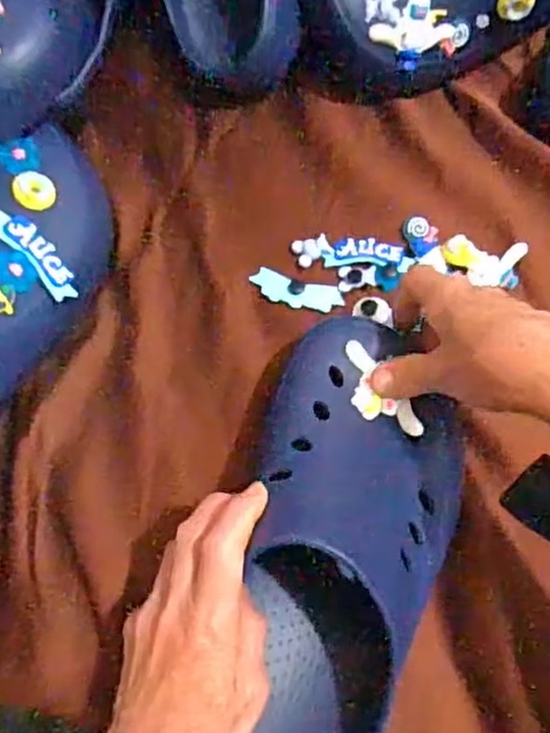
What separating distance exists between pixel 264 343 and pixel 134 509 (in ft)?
0.450

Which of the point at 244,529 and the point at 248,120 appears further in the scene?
the point at 248,120

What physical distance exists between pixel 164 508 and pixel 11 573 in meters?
0.096

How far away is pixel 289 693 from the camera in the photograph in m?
0.357

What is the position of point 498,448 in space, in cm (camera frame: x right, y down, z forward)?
(14.2, 5.3, 42.4)

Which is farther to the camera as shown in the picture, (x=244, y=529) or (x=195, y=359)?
(x=195, y=359)

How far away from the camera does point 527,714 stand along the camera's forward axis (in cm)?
37.0

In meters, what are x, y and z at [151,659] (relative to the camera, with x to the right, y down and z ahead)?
(-0.057, 0.137, 0.309)

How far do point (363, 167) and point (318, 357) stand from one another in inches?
7.03

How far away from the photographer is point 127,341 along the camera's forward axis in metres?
0.463

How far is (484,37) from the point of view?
0.524m

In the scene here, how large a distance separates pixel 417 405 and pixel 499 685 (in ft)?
0.558

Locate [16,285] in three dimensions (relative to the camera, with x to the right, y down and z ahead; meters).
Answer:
(-0.148, -0.045, 0.403)

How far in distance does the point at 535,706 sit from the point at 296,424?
0.213 m

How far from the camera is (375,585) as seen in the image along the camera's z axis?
360 mm

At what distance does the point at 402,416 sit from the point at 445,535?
71 millimetres

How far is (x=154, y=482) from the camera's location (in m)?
0.428

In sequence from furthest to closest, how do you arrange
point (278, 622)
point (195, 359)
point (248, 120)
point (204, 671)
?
1. point (248, 120)
2. point (195, 359)
3. point (278, 622)
4. point (204, 671)

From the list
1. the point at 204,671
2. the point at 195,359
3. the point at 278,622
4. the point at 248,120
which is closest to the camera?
the point at 204,671

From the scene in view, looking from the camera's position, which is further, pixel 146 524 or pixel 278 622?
pixel 146 524

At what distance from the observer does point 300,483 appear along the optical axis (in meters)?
0.378

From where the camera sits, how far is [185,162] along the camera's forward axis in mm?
515

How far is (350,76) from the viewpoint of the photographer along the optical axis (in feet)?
1.709
